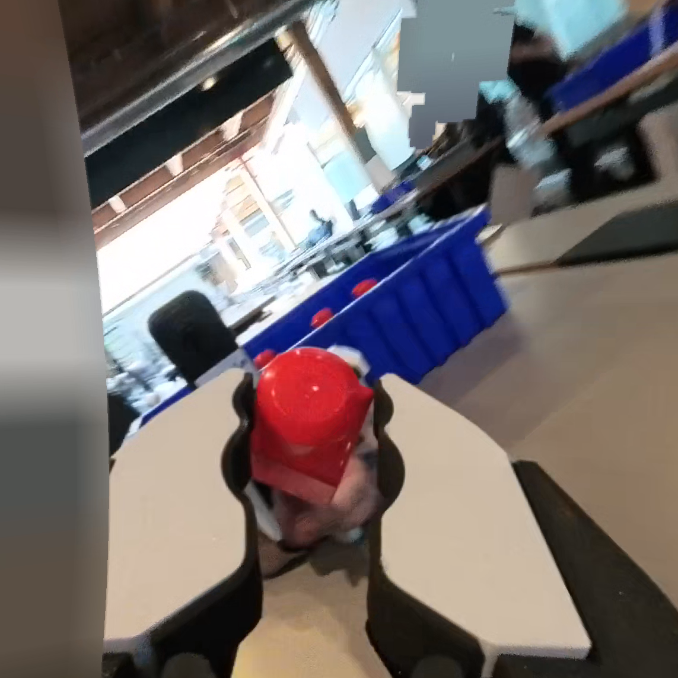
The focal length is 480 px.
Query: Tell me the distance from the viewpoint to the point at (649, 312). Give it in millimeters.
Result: Somewhere near 351 millimeters.
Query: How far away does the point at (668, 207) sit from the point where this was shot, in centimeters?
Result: It's about 50.9 centimeters away.
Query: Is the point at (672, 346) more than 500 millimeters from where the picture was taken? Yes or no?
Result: No
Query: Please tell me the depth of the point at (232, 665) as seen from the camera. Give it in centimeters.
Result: Its depth is about 23.9 centimeters.
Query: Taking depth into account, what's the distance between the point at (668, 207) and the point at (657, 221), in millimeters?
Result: Just about 28 millimeters.
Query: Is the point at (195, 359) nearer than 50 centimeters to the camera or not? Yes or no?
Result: Yes
